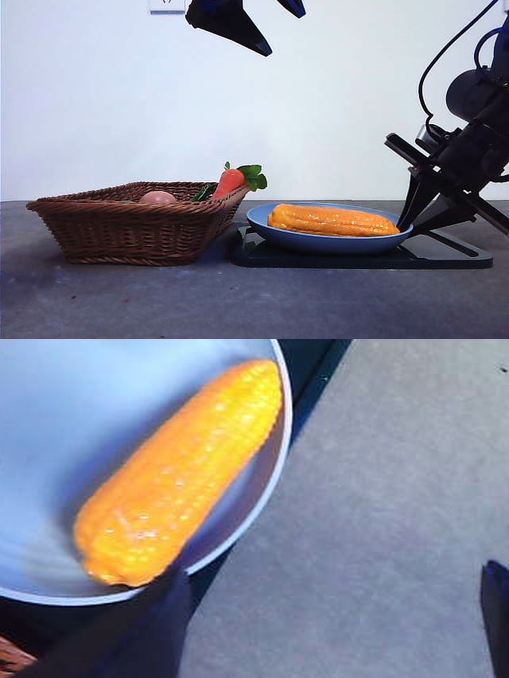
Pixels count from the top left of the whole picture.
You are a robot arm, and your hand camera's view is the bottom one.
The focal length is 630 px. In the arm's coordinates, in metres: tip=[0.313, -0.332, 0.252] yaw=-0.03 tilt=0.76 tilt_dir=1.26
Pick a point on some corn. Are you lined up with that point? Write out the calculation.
Corn: pixel (181, 473)
Spot straight below the gripper: (230, 638)
Offset right in the image ≈ -0.032 m
Offset up in the image ≈ 0.072 m
Image right, in the arm's axes = (cos(yaw), sin(yaw)) = (cos(-0.03), sin(-0.03)) = (1.000, -0.030)
Image up, in the arm's axes = (-sin(yaw), cos(yaw)) = (0.030, 1.000)
Move = offset right × image right + offset up × image up = -0.032 × (1.000, -0.030) + 0.072 × (0.030, 1.000) = (-0.030, 0.073) m
Target = tip + move = (0.313, -0.332) + (-0.030, 0.073) = (0.283, -0.259) m
Length of the move = √((-0.030)² + 0.073²) = 0.079 m
Lined up (within 0.02 m)? 0.079 ≥ 0.02, so no
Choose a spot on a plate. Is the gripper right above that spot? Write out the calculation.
Plate: pixel (7, 358)
Spot straight below the gripper: (230, 638)
Offset right in the image ≈ -0.122 m
Offset up in the image ≈ 0.134 m
Image right, in the arm's axes = (cos(yaw), sin(yaw)) = (cos(-0.03), sin(-0.03)) = (1.000, -0.030)
Image up, in the arm's axes = (-sin(yaw), cos(yaw)) = (0.030, 1.000)
Move = offset right × image right + offset up × image up = -0.122 × (1.000, -0.030) + 0.134 × (0.030, 1.000) = (-0.118, 0.138) m
Target = tip + move = (0.313, -0.332) + (-0.118, 0.138) = (0.195, -0.194) m
Length of the move = √((-0.118)² + 0.138²) = 0.182 m
Lined up (within 0.02 m)? 0.182 ≥ 0.02, so no
